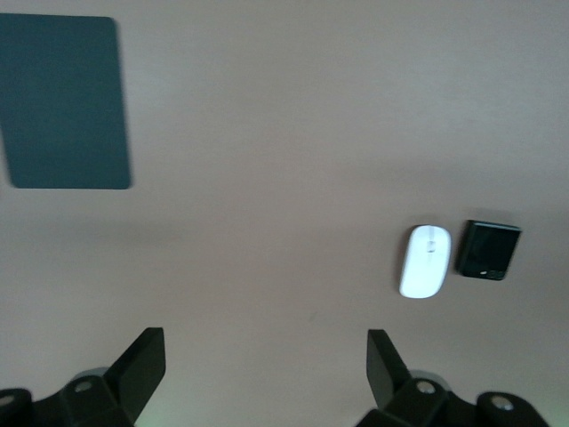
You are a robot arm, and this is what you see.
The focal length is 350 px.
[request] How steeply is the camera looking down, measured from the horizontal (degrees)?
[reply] 75
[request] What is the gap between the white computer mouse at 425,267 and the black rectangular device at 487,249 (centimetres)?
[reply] 2.5
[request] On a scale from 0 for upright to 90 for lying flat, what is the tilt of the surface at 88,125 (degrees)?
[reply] 89
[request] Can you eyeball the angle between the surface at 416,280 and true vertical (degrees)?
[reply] 82
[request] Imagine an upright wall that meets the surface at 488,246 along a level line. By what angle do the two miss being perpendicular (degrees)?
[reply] 1
